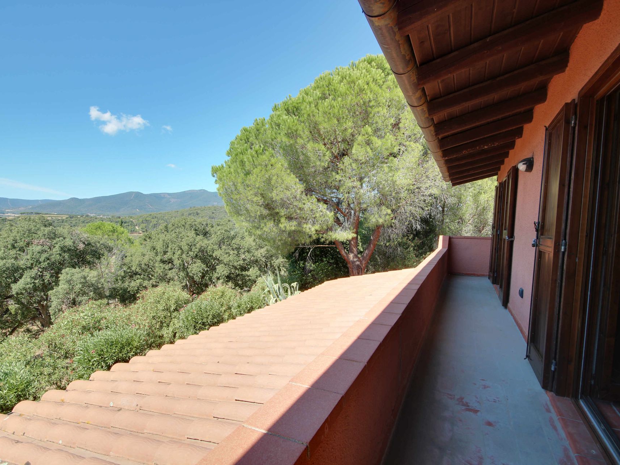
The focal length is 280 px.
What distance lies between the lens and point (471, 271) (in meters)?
6.96

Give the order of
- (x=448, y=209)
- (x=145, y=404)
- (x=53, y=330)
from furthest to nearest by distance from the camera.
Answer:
(x=448, y=209), (x=53, y=330), (x=145, y=404)

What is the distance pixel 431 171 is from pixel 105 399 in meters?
9.50

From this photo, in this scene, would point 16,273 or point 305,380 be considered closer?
point 305,380

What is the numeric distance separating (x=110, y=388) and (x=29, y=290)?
18282mm

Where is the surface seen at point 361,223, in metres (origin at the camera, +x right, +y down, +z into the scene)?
(2.11, -0.36, 11.65)

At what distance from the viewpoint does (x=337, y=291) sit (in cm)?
501

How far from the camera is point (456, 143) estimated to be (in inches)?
134

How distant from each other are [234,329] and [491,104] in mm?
4035

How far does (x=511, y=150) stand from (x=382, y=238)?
759 cm

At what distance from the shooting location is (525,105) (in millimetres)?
2745

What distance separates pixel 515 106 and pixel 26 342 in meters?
14.1

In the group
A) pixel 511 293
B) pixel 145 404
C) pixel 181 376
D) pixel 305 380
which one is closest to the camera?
pixel 305 380

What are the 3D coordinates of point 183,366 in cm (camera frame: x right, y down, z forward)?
(-122, 130, 265)

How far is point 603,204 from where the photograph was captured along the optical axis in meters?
1.75

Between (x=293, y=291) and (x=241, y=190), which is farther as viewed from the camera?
(x=293, y=291)

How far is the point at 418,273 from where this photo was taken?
11.9ft

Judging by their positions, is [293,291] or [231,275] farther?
[231,275]

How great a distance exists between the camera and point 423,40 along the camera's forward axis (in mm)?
1649

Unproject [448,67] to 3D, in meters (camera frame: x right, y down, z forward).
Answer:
(0.89, -1.06, 1.83)

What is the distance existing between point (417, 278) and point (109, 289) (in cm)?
2007

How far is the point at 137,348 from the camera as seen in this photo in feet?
23.1

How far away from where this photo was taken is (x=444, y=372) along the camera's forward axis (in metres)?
2.52
